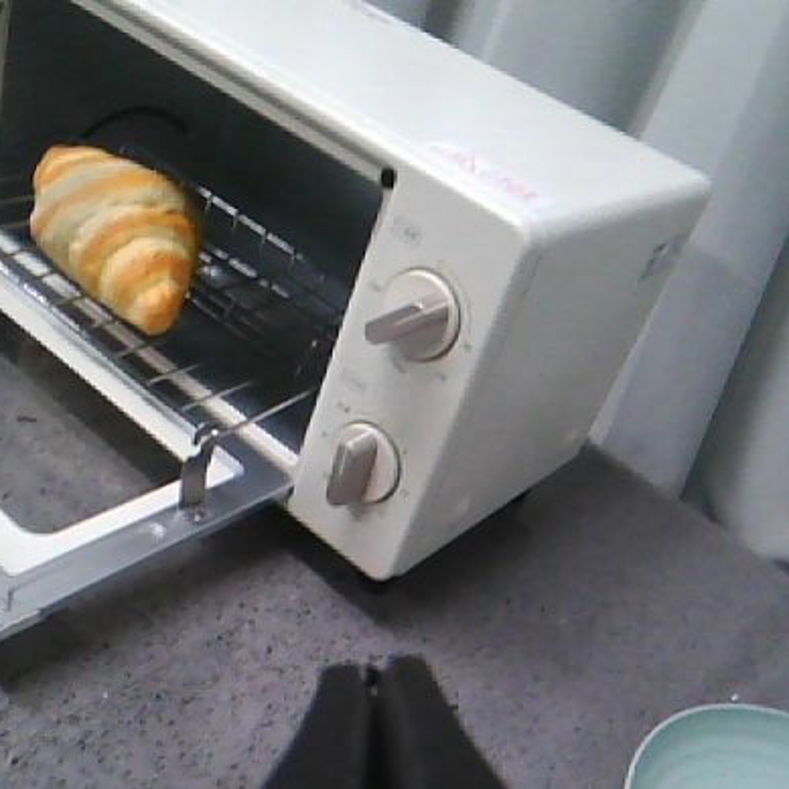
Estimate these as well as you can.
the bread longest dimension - 98 mm
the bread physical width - 67 mm
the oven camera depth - 393 mm
